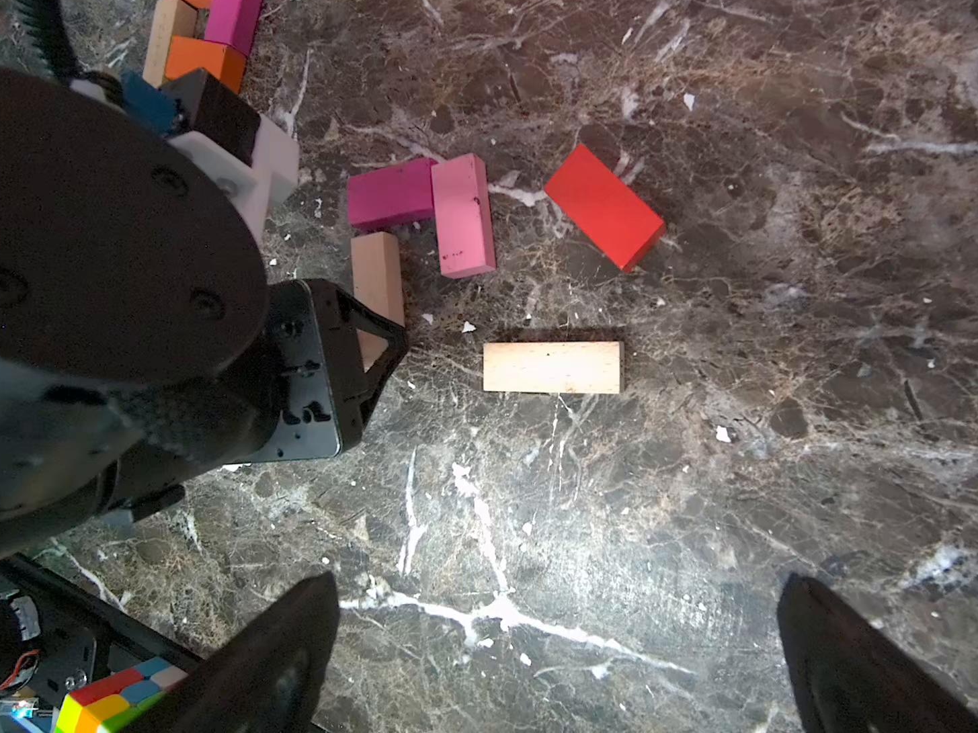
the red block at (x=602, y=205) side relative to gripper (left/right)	right
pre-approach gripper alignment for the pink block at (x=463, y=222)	left 5 cm, then up 3 cm
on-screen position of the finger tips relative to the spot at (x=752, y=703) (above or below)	above
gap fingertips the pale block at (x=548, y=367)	15 cm
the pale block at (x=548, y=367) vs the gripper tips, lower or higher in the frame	higher
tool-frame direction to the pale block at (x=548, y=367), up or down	down
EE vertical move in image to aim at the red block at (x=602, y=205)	up
